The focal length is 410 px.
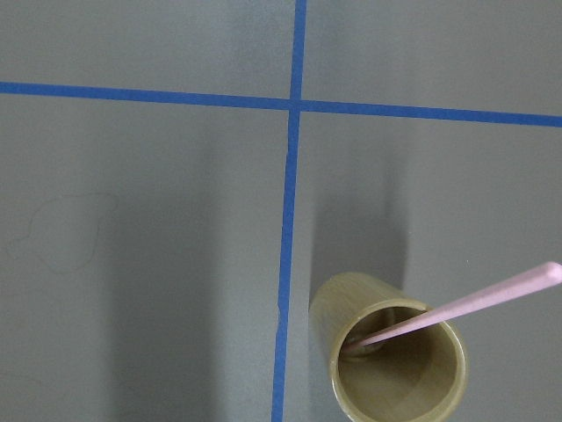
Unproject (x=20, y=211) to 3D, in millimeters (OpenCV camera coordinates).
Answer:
(-232, 2, 360)

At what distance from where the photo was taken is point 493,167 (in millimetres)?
369

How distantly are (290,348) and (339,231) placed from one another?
114 millimetres

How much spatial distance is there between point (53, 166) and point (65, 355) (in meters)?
0.17

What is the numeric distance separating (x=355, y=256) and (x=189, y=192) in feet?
0.52

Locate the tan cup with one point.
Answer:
(329, 308)

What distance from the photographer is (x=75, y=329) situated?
360 millimetres

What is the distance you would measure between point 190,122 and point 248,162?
6.2cm

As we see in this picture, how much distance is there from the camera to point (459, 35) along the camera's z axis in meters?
0.37

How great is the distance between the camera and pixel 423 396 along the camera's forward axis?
0.26m

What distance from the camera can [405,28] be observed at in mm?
368

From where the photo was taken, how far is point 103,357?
1.182ft

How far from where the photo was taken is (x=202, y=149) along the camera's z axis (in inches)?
14.32

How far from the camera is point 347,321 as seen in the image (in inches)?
9.66

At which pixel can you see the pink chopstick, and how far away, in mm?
(457, 308), 210 mm

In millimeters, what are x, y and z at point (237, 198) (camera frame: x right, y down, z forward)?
(-40, -10, 364)
